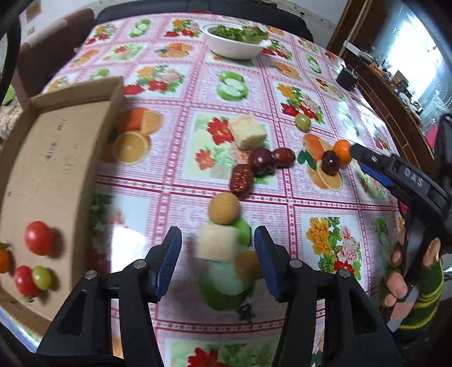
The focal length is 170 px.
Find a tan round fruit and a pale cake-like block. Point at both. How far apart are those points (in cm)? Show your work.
Tan round fruit: at (223, 209), depth ≈ 13.5 cm
Pale cake-like block: at (248, 133), depth ≈ 16.8 cm
Offset in the image plane ≈ 7.6 cm
Depth offset = 16.8 - 13.5 = 3.3 cm
Total distance = √(offset in the image plane² + depth offset²) = √(7.6² + 3.3²) = 8.3 cm
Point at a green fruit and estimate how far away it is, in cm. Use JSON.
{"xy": [302, 120], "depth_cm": 20.9}
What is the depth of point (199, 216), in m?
0.150
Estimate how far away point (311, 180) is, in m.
0.186
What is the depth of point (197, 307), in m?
0.114
